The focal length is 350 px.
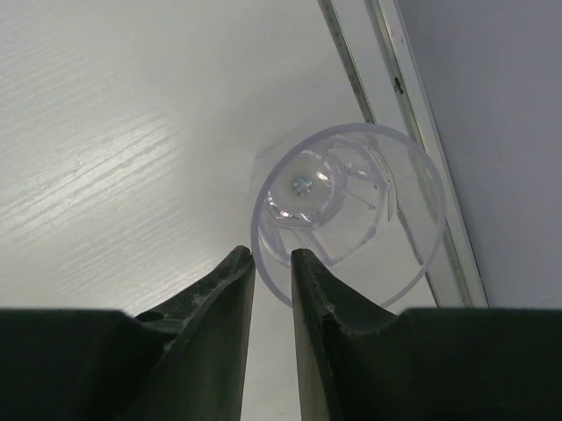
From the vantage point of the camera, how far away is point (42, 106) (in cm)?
18.7

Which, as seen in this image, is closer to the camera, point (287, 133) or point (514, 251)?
point (287, 133)

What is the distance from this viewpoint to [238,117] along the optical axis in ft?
0.691

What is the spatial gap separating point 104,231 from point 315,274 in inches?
6.27

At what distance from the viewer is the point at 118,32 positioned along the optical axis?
0.610 feet

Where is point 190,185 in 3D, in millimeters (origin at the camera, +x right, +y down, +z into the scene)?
(-55, -14, 214)

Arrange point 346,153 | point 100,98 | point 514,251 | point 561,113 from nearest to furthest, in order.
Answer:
point 561,113 < point 100,98 < point 346,153 < point 514,251

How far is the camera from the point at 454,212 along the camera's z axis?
0.892ft

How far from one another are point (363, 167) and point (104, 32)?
17.4 cm

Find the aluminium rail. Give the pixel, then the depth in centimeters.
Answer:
[386,79], 23.1 centimeters

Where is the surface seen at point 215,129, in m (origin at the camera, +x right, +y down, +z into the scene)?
(-0.038, -0.048, 0.210)

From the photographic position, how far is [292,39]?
0.204m

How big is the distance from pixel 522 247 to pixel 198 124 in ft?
0.778

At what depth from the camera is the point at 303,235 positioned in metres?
0.240

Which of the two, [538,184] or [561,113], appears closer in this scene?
[561,113]

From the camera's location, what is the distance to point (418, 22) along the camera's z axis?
223mm

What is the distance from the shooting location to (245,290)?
0.102 metres

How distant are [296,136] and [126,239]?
0.410 feet

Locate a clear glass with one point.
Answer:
(346, 216)
